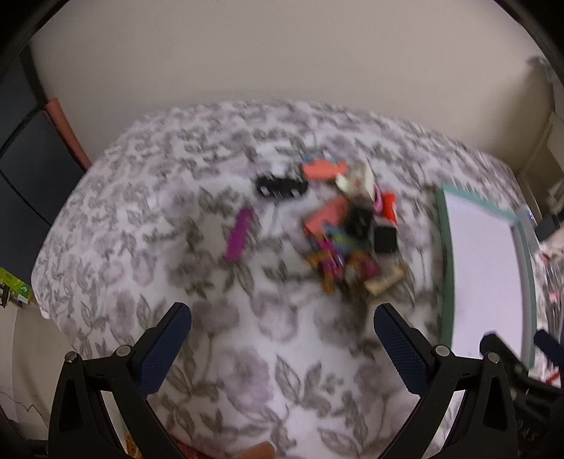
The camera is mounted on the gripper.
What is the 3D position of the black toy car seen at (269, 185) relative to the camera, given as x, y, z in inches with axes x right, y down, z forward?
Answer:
-0.7, -3.2, 11.7
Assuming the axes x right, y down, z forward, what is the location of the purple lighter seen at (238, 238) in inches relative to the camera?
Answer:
-2.2, -0.2, 11.0
